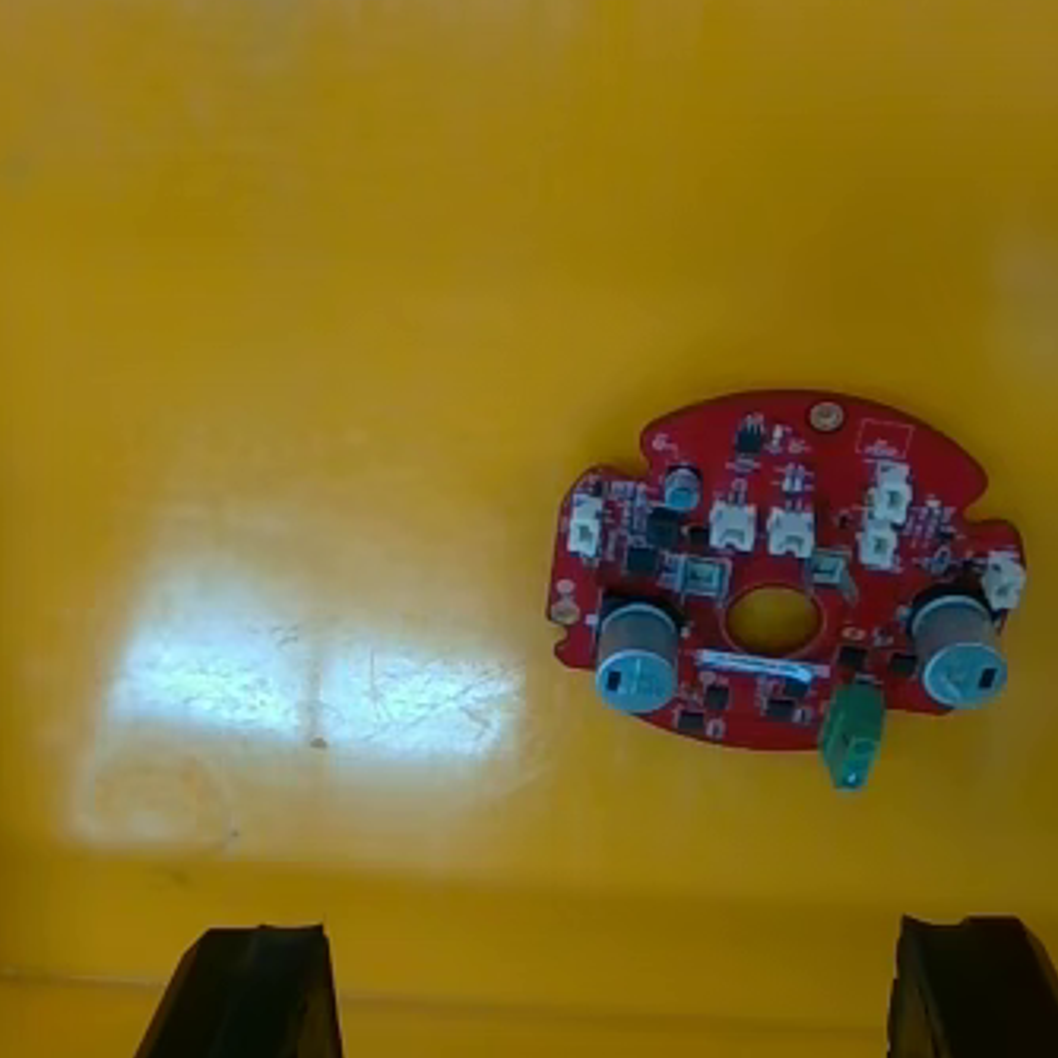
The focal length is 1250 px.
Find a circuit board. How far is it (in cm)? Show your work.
Location: (866, 514)
Edges: (552, 570), (1024, 570)
Apparent span = 1024 - 552 = 472 px
True span ≈ 9.2 cm
Depth = focal length · true span / apparent span = 1250 · 9.2 / 472 = 24.4 cm
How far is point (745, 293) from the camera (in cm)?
23.3
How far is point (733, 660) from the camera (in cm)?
25.7
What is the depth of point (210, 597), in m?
0.260
